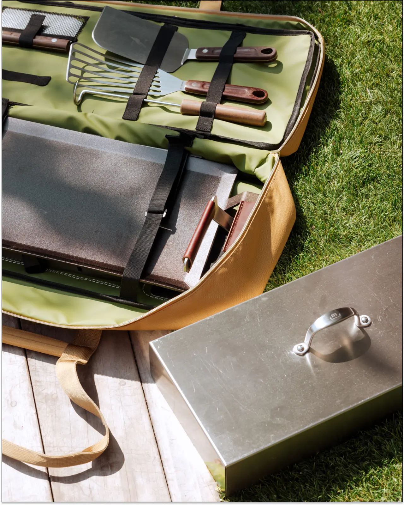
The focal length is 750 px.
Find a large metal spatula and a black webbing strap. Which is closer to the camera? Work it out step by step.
Large metal spatula: at (129, 75), depth: about 123.1 cm
Black webbing strap: at (156, 213), depth: about 107.5 cm
Compare the depths: 107.5 < 123.1
Answer: black webbing strap
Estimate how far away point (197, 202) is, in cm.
109.5
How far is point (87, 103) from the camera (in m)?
1.224
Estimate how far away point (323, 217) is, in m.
1.152
